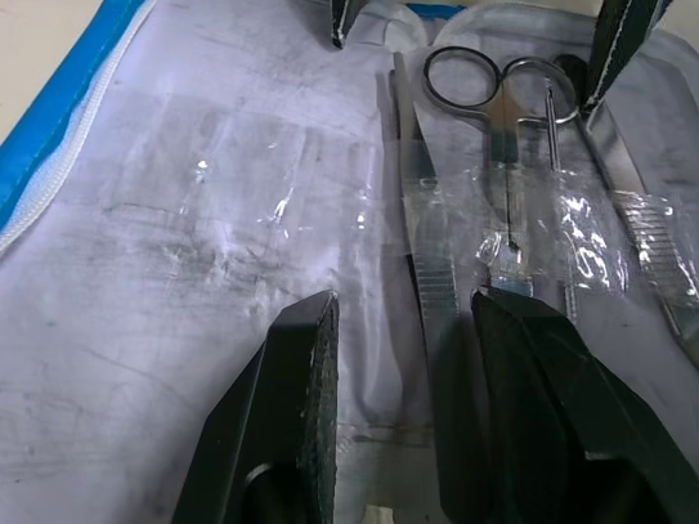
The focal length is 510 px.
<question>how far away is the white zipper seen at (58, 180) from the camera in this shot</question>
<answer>Somewhere near 105 millimetres.</answer>
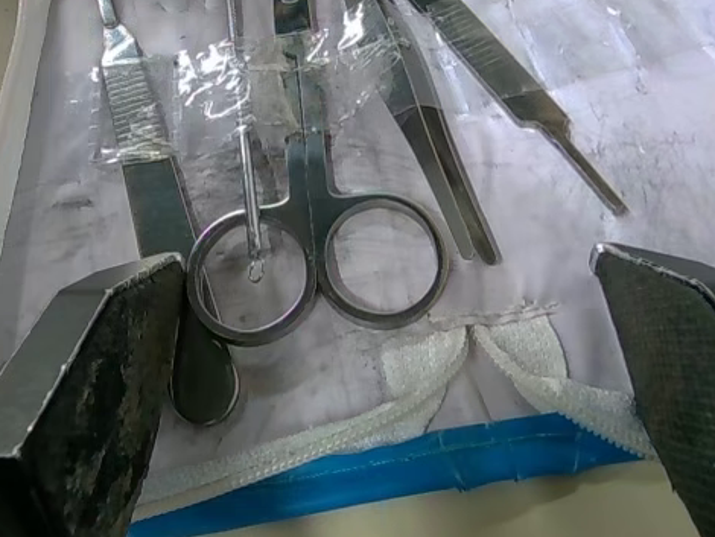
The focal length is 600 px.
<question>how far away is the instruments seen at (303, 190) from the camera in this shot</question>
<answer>Somewhere near 114 millimetres.</answer>
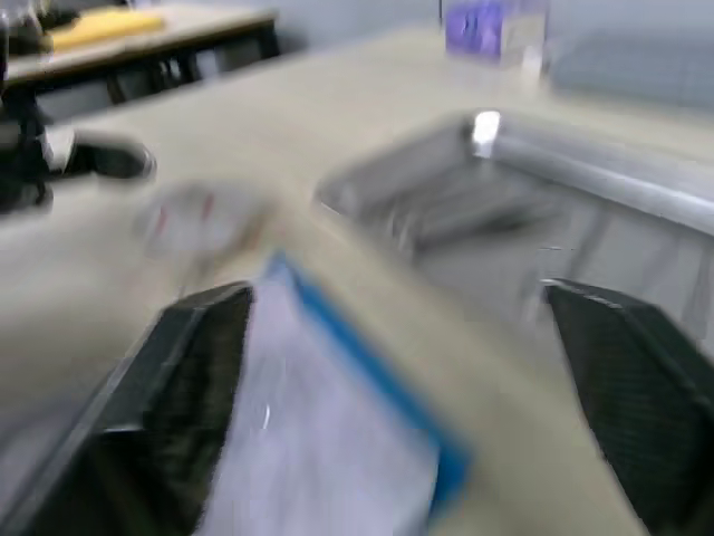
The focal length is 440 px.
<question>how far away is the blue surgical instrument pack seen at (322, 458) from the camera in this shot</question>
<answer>Somewhere near 192 millimetres.</answer>
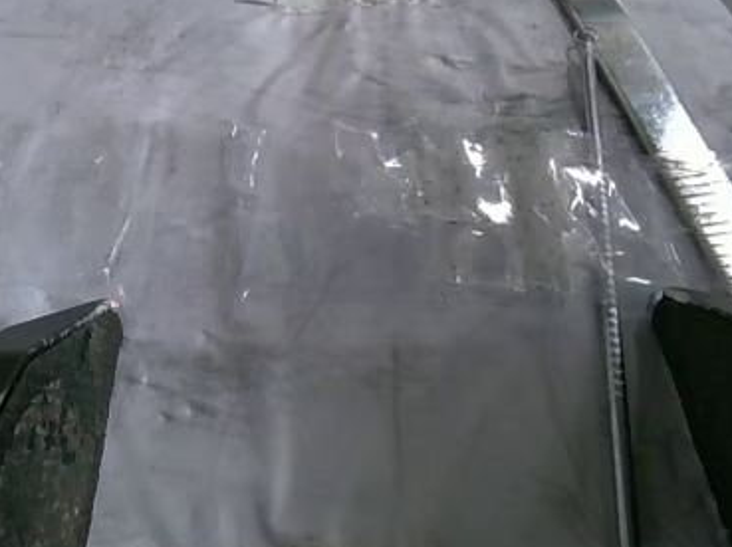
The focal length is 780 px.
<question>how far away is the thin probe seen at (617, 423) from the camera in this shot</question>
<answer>Somewhere near 96 millimetres.</answer>
